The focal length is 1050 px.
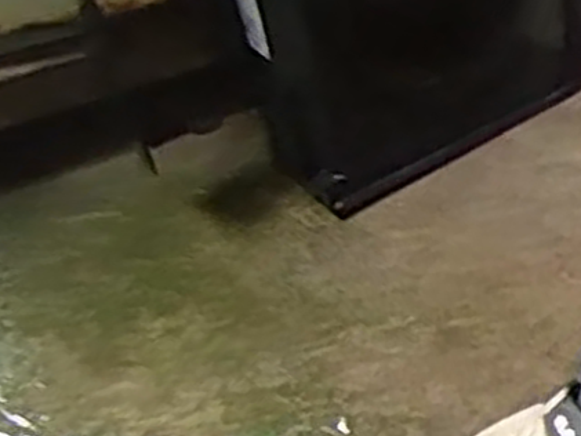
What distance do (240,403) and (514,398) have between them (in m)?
0.203

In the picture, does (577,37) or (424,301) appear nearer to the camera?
(424,301)

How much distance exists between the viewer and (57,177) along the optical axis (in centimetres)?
98.2

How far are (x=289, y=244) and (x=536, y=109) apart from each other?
260 mm

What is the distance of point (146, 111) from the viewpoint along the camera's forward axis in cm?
99.0

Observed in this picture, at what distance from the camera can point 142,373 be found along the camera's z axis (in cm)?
82.5

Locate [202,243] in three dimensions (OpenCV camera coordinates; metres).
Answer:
(-0.074, 0.022, 0.907)

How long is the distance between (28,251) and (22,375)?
134mm

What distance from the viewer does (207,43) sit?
3.155 ft

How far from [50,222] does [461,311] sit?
37.6 centimetres

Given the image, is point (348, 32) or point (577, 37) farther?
point (577, 37)

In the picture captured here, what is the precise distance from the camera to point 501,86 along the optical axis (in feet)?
3.029

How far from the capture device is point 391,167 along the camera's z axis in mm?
913

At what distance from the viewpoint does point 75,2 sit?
0.853m

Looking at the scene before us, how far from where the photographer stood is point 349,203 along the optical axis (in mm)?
897

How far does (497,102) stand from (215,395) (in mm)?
358

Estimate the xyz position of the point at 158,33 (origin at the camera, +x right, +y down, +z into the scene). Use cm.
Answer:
(-11.3, -15.9, 93.1)

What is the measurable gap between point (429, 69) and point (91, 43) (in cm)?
28.7

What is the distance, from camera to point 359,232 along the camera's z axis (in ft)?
2.900

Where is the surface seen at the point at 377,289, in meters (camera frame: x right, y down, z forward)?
(0.070, 0.057, 0.847)
